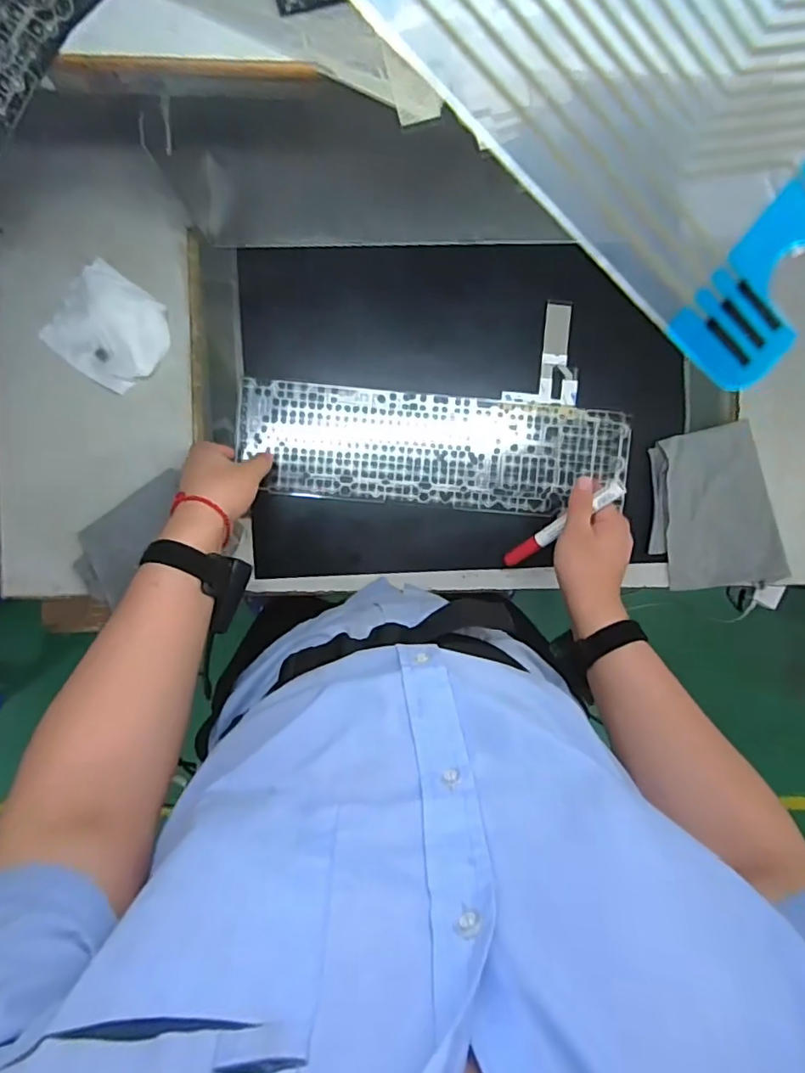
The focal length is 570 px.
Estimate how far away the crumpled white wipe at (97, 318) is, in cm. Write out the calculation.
Edge pixels: (65, 297), (159, 365)
Actual size across the line of sight ≈ 11.9 cm
Size in pixels = sqrt((159 - 65)^2 + (365 - 297)^2) = 116 px
Distance from the camera = focal length * actual size / size in pixels = 570 * 11.9 / 116 = 58.5 cm
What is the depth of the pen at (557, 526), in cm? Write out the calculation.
Edge pixels: (503, 562), (624, 486)
Actual size across the line of sight ≈ 14.6 cm
Size in pixels = sqrt((624 - 503)^2 + (562 - 486)^2) = 143 px
Distance from the camera = focal length * actual size / size in pixels = 570 * 14.6 / 143 = 58.2 cm
